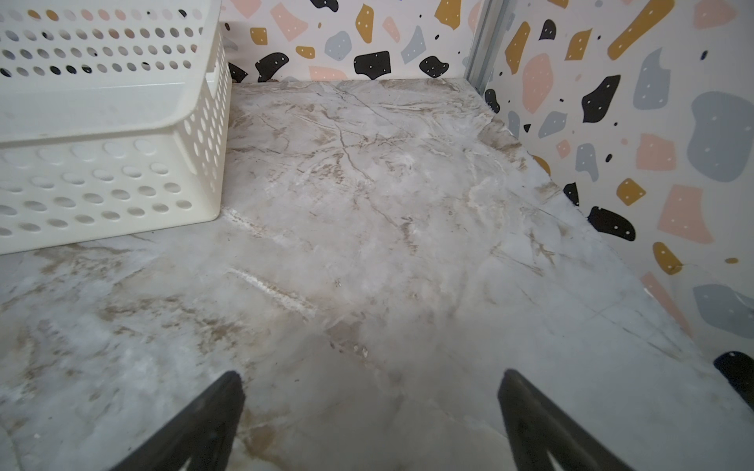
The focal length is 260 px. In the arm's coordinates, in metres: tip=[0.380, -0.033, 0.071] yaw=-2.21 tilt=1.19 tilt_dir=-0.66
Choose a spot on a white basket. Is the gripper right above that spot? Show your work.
White basket: pixel (116, 87)
Going straight down, the gripper lands at: (367, 416)
Gap right in the picture ≈ -0.300 m
Gap up in the picture ≈ 0.296 m
Picture right, in the arm's axes = (cos(yaw), sin(yaw)) = (cos(-2.21), sin(-2.21)) = (-0.597, -0.803)
Picture up, in the arm's axes = (-sin(yaw), cos(yaw)) = (0.803, -0.597)
Move = gap right × picture right + gap up × picture up = -0.300 × (-0.597, -0.803) + 0.296 × (0.803, -0.597) = (0.417, 0.064) m
Target = tip + move = (0.380, -0.033) + (0.417, 0.064) = (0.797, 0.031) m
Length of the move = √(0.417² + 0.064²) = 0.422 m
Lined up (within 0.02 m)? 0.422 ≥ 0.02, so no
